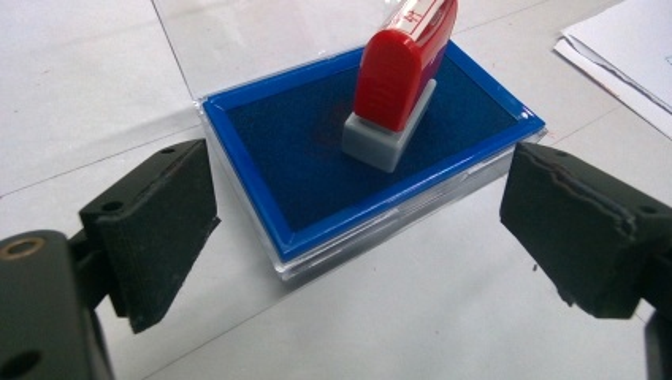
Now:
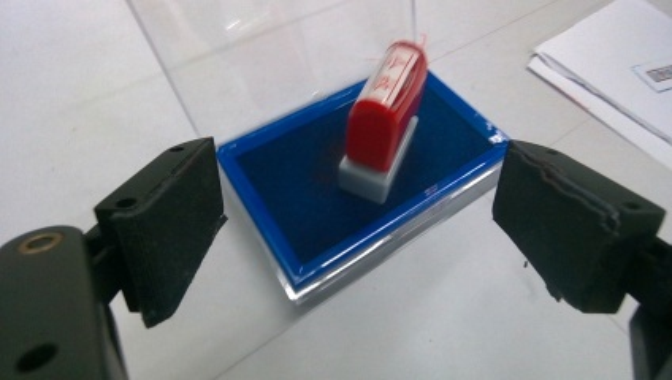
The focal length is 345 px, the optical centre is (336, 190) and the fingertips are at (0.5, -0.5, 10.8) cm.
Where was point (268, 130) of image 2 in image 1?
[265, 84]
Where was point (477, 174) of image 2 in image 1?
[498, 152]
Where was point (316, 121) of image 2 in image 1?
[320, 80]
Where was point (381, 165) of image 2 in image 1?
[394, 124]
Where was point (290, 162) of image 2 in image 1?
[288, 120]
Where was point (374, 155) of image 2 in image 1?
[389, 109]
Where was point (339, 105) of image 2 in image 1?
[348, 67]
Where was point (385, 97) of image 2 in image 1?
[410, 30]
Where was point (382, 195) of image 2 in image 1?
[392, 162]
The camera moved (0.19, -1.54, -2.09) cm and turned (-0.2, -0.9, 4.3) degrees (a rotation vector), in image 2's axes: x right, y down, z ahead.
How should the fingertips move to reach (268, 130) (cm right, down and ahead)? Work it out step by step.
In image 1: (265, 84)
Lens distortion: small
With the camera's turn undone = (265, 84) rotated by (0.2, 0.9, -4.3) degrees = (263, 88)
Disparity in y = 88 − 130 = -42 px
Pixels from centre = 88 − 190 = -102 px
Depth = (focal length × move down − pixels from centre × move ahead) / disparity = (345 × (-1.54) − (-102) × (-2.09)) / (-42) = (-531.3 − 213.18) / (-42) = -744.48 / (-42) = 17.7 cm
Right of the camera = (x − centre x) × depth / focal length = (268 − 336) × 17.7 / 345 = -3.5 cm
Down from the camera = (y − centre y) × depth / focal length = (130 − 190) × 17.7 / 345 = -3.1 cm
From the fingertips = (right, down, depth) − fingertips = (-3.5, -3.1, 17.7) − (0.5, -0.5, 10.8) = (-4.0, -2.6, 6.9) cm
Is that point where the fingertips would close? no
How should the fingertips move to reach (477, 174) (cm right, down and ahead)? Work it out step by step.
In image 1: (498, 152)
Lens distortion: small
With the camera's turn undone = (498, 152) rotated by (0.2, 0.9, -4.3) degrees = (501, 138)
Disparity in y = 138 − 174 = -36 px
Pixels from centre = 138 − 190 = -52 px
Depth = (focal length × move down − pixels from centre × move ahead) / disparity = (345 × (-1.54) − (-52) × (-2.09)) / (-36) = (-531.3 − 108.68) / (-36) = -639.98 / (-36) = 17.8 cm
Right of the camera = (x − centre x) × depth / focal length = (477 − 336) × 17.8 / 345 = 7.3 cm
Down from the camera = (y − centre y) × depth / focal length = (174 − 190) × 17.8 / 345 = -0.8 cm
From the fingertips = (right, down, depth) − fingertips = (7.3, -0.8, 17.8) − (0.5, -0.5, 10.8) = (6.8, -0.3, 7.0) cm
Is that point where the fingertips would close? no
